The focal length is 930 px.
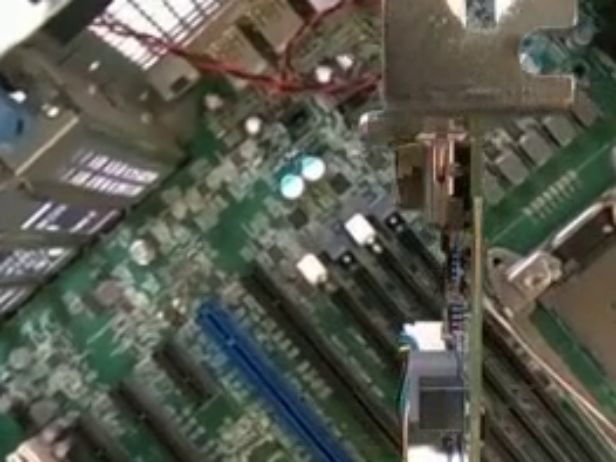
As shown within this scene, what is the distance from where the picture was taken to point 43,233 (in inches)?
10.73

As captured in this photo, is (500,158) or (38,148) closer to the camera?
(38,148)

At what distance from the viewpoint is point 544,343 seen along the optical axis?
0.31 meters

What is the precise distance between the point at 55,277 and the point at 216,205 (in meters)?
0.06

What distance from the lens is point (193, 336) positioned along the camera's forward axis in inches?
12.77

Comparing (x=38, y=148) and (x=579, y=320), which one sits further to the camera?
(x=579, y=320)

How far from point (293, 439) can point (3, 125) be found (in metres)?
0.16

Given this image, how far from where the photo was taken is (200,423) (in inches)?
12.75

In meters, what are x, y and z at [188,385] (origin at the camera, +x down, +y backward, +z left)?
(0.053, -0.315, 0.041)

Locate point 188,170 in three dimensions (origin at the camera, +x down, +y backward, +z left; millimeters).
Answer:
(-20, -327, 41)

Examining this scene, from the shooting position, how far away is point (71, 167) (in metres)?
0.24

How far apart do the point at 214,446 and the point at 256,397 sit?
0.077 feet

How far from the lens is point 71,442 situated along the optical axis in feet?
1.05

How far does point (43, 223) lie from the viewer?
0.864 ft

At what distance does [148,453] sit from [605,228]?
0.18 m

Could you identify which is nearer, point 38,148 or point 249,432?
point 38,148

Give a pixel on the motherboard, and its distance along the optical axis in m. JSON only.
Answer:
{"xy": [226, 221], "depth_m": 0.325}

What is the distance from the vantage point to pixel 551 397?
0.31 m

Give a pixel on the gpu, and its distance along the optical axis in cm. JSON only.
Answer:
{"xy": [441, 442], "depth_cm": 14.3}
